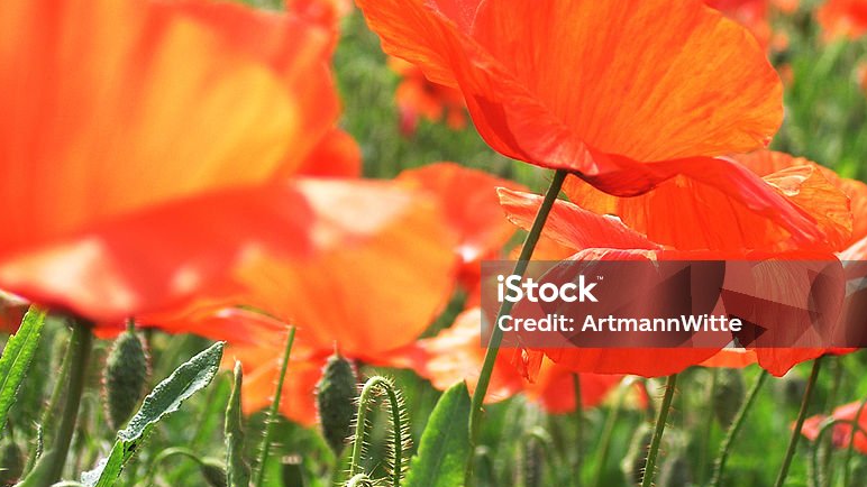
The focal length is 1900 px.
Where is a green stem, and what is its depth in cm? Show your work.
Location: (508, 305)
Edge pixels: (473, 443), (558, 170)
Size in the image = √((558 - 473)² + (443 - 170)²) = 286 px
Real size ≈ 4.4 cm
Depth = focal length × real size / size in the image = 1900 × 4.4 / 286 = 29.2 cm
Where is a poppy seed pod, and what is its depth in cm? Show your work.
Location: (336, 402)
Edge pixels: (335, 453), (338, 355)
Size in the image = √((338 - 335)² + (453 - 355)²) = 98 px
Real size ≈ 2.0 cm
Depth = focal length × real size / size in the image = 1900 × 2.0 / 98 = 38.8 cm
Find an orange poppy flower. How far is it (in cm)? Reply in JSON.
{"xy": [584, 64], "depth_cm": 30.2}
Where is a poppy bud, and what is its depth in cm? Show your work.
Location: (125, 378)
Edge pixels: (117, 429), (133, 330)
Size in the image = √((133 - 117)² + (429 - 330)²) = 100 px
Real size ≈ 1.9 cm
Depth = focal length × real size / size in the image = 1900 × 1.9 / 100 = 36.1 cm
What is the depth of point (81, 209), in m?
0.227
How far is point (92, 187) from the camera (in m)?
0.227
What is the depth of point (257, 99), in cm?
22.7
